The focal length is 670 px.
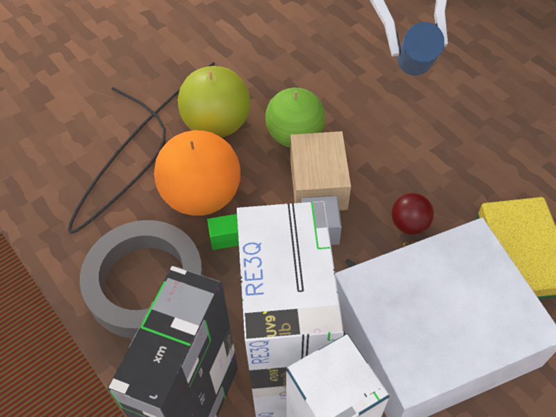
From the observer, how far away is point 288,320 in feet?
1.373

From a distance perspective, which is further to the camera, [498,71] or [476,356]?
[498,71]

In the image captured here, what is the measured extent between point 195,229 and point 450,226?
0.820 ft

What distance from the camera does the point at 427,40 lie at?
532 mm

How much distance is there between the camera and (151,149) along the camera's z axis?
0.715 meters

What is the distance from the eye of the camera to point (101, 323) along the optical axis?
0.598m

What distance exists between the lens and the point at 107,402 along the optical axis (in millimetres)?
1333

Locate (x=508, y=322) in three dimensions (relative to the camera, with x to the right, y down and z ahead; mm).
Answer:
(184, 91, 537)

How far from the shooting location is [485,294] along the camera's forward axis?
0.551 meters

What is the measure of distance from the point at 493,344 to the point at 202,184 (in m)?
0.283

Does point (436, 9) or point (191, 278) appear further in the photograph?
point (436, 9)

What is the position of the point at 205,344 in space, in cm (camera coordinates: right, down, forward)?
(-4.9, 9.1, 45.0)

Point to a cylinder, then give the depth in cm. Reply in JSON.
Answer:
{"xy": [420, 48], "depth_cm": 53.3}

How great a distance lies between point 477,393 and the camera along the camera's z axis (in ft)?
1.848

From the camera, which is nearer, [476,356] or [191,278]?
[191,278]

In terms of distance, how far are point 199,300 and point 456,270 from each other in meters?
0.237

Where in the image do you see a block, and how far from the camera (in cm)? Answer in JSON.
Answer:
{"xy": [224, 231], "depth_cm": 62.8}

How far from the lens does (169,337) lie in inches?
16.63

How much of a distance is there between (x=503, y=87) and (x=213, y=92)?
33.1 cm
